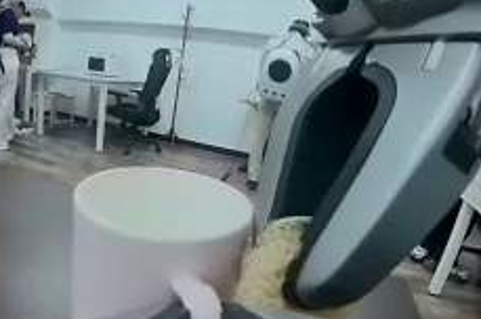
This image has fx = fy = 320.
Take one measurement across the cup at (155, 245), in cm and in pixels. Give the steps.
Physical span ≈ 6.4 cm
Endpoints: (72, 245), (246, 245)
Span in the image = 246 - 72 = 174 px
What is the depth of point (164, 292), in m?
0.102
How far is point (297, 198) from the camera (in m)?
0.132
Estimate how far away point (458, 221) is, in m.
1.314
